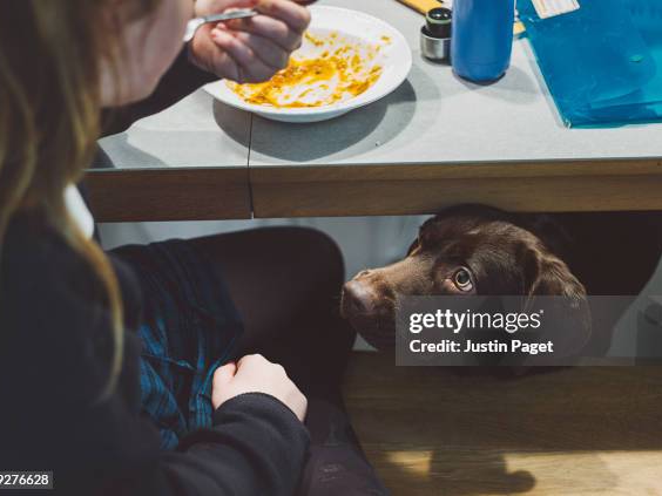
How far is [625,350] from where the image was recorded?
6.13ft

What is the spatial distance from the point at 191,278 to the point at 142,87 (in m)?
0.50

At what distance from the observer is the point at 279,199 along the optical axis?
1273 millimetres

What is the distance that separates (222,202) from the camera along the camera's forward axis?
1.27 meters

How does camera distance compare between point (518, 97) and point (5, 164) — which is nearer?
point (5, 164)

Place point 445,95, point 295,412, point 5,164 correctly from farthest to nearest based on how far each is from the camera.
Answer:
point 445,95 → point 295,412 → point 5,164

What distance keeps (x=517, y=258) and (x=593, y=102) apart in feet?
0.91

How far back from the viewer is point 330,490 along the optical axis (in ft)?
3.67

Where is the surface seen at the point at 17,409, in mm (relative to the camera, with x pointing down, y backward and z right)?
(138, -709, -268)

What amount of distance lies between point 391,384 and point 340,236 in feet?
2.49

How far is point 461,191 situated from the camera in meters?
1.25

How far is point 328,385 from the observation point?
4.42 ft

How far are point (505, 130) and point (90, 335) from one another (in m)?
0.76

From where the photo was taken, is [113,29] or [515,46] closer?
[113,29]

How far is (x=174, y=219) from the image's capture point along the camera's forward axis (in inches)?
51.7

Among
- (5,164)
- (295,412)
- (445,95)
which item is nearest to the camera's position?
(5,164)

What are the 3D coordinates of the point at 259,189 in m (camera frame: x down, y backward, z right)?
(-0.09, -1.26, -0.11)

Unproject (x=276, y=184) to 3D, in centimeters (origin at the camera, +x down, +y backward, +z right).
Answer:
(-10, -126, -8)

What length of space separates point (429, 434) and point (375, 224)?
83 centimetres

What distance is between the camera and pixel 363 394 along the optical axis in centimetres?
141

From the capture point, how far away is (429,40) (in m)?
1.35

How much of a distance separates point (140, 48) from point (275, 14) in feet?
1.19
